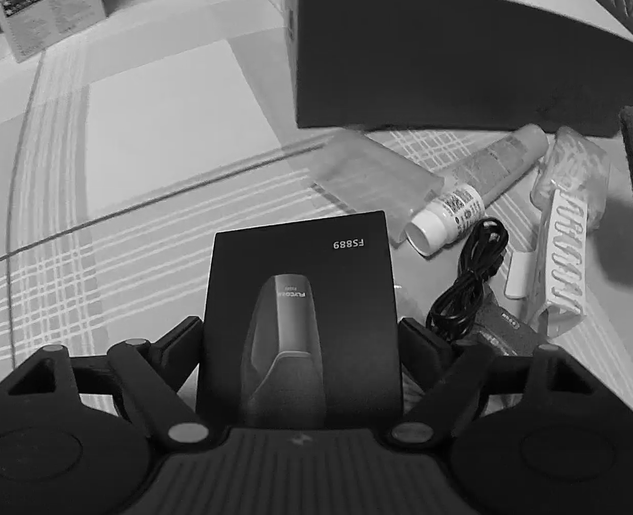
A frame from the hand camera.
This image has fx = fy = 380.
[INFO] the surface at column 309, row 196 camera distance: 0.246 m
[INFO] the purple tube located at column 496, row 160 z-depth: 0.246 m
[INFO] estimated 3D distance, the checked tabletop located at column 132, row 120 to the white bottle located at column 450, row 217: 0.252 m
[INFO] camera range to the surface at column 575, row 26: 0.189 m
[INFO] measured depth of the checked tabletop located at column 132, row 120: 0.272 m
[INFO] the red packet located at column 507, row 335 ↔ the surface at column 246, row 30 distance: 0.362 m
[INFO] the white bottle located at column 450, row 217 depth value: 0.211 m
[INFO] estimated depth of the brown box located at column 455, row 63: 0.225 m
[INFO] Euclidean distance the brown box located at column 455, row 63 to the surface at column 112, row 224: 0.257 m
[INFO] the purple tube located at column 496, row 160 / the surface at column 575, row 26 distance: 0.124 m
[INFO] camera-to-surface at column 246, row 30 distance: 0.342 m
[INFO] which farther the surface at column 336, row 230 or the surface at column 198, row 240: the surface at column 198, row 240
